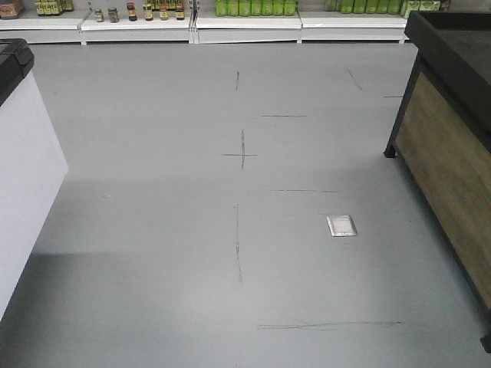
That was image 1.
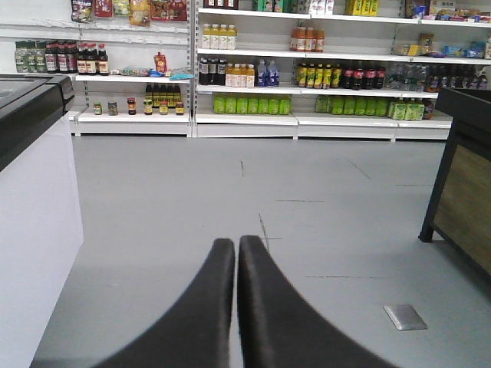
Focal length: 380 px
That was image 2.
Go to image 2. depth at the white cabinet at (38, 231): 0.8 m
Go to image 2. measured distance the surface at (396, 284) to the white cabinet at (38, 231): 1.4 m
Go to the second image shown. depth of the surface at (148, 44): 3.2 m
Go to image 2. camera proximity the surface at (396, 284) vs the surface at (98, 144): the surface at (396, 284)
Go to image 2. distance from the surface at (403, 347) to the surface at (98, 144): 2.4 m
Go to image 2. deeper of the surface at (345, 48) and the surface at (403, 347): the surface at (345, 48)
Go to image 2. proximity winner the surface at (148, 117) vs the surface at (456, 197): the surface at (456, 197)
